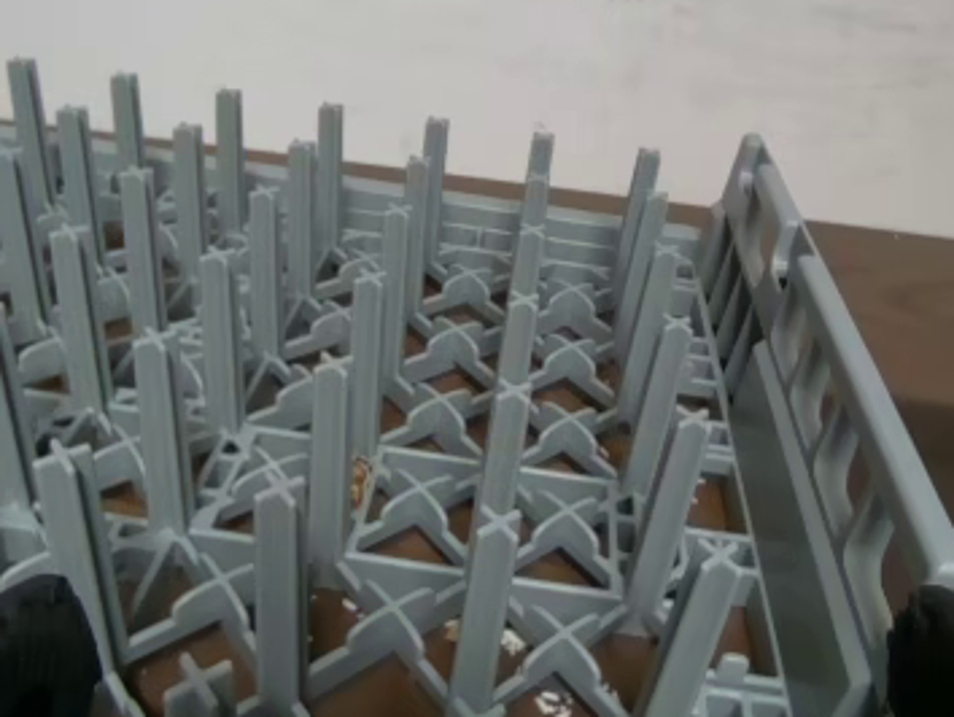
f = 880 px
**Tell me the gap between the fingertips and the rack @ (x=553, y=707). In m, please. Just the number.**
0.190

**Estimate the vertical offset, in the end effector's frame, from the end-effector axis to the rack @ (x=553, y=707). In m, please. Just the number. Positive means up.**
-0.150

